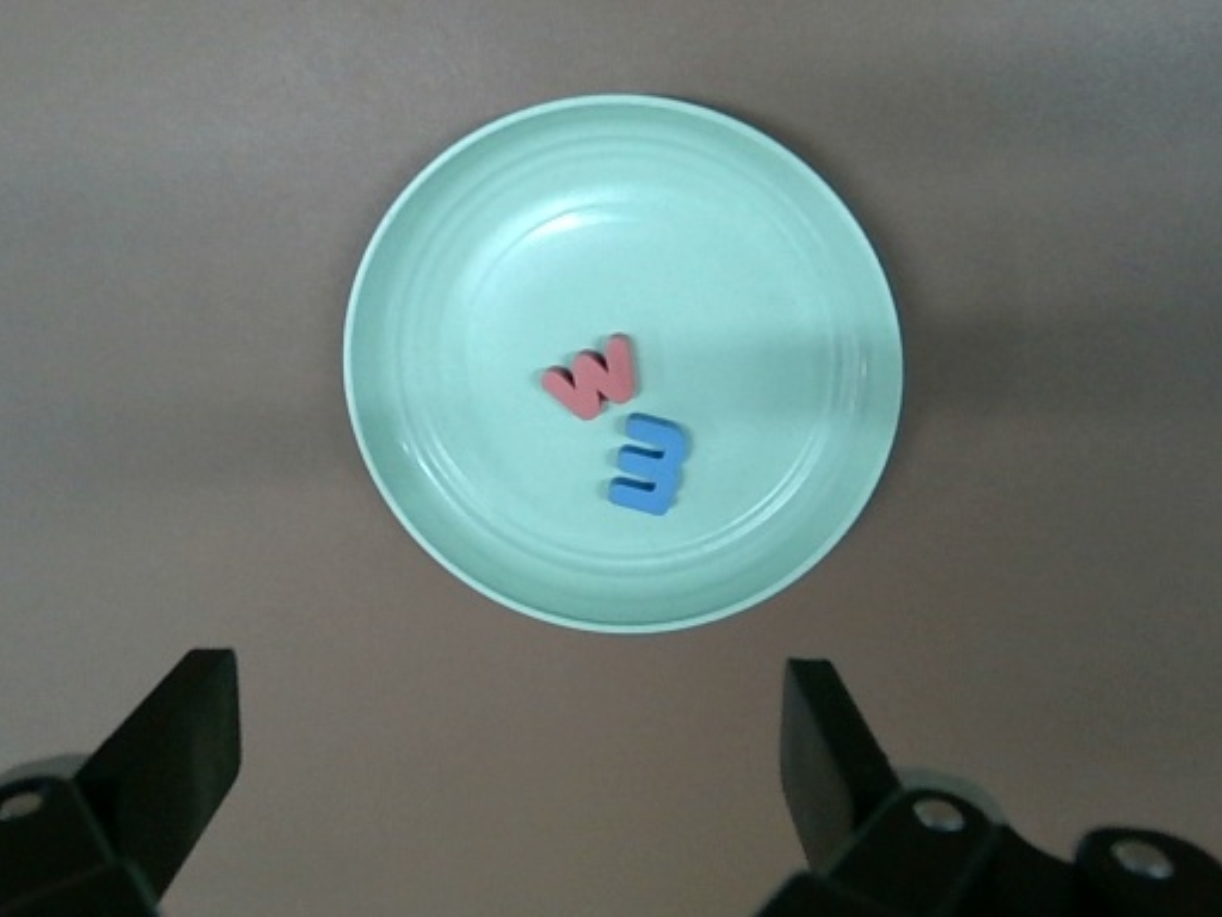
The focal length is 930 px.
How wide should I open the fingers to get around the green plate at (655, 223)?
0.199 metres
Tell me how far into the scene the green plate at (655, 223) sits, measured from the camera.
0.336 metres
